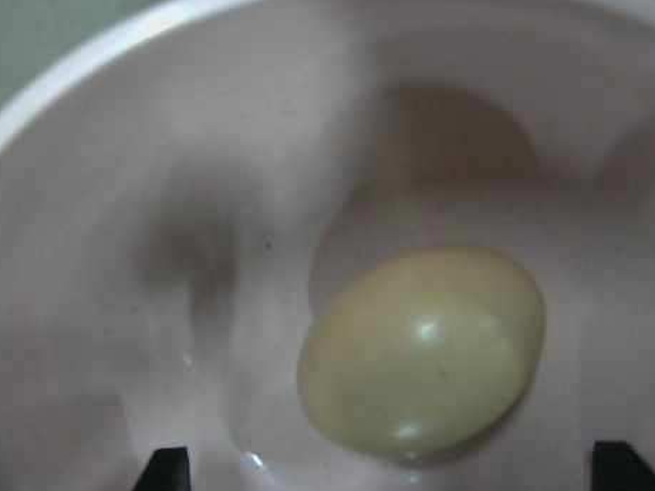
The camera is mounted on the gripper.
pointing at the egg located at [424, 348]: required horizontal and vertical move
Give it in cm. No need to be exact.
Shift 1 cm right and 4 cm up.
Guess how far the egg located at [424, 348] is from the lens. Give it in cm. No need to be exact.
Estimated at 13 cm.
